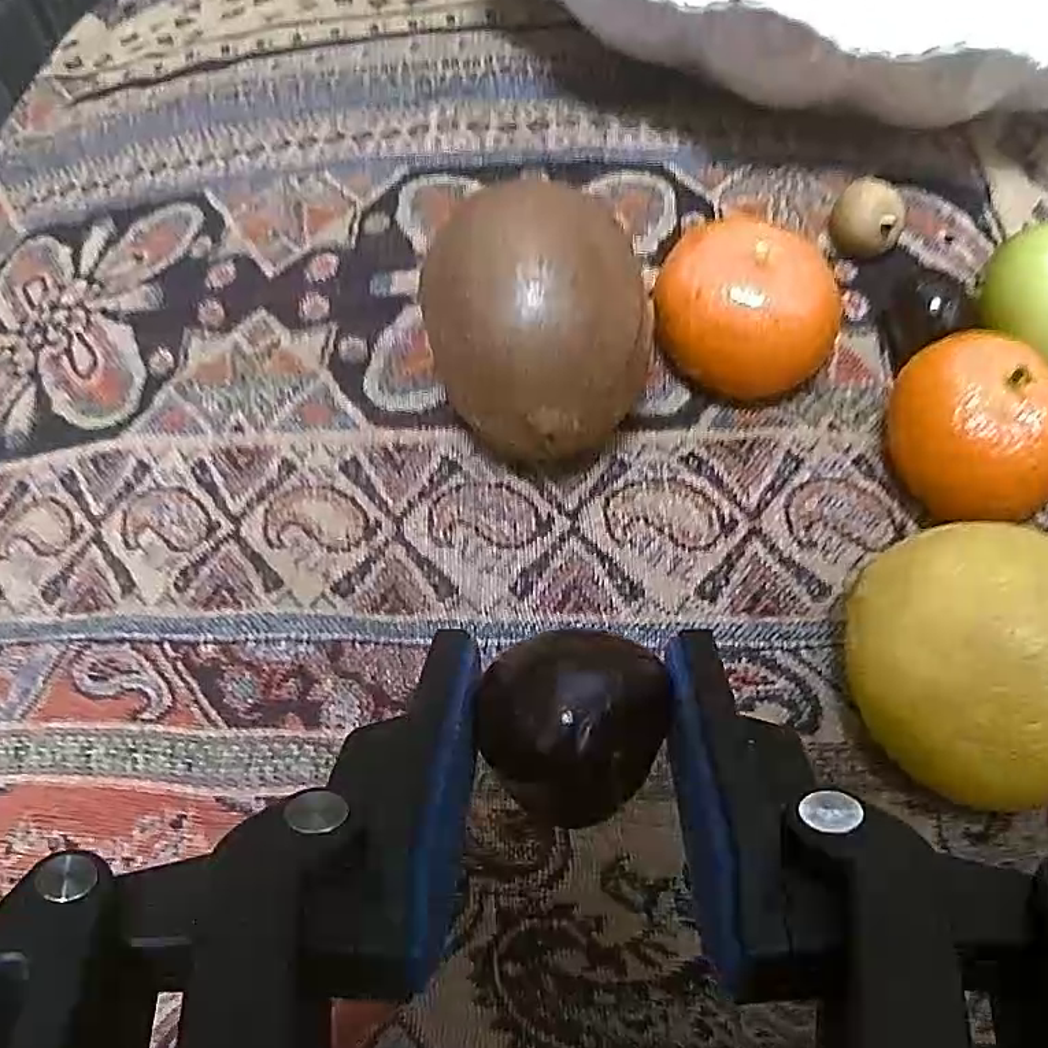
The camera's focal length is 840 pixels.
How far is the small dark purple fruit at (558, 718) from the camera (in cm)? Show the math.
Physical size ≈ 2.5 cm
Edge pixels: (481, 681), (650, 762)
Size in pixels = √((650 − 481)² + (762 − 681)²) = 187 px
Depth = focal length × physical size ÷ size in pixels = 840 × 2.5 ÷ 187 = 11.2 cm
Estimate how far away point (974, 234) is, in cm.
24.3
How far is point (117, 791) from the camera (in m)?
0.160
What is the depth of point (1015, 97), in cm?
23.1
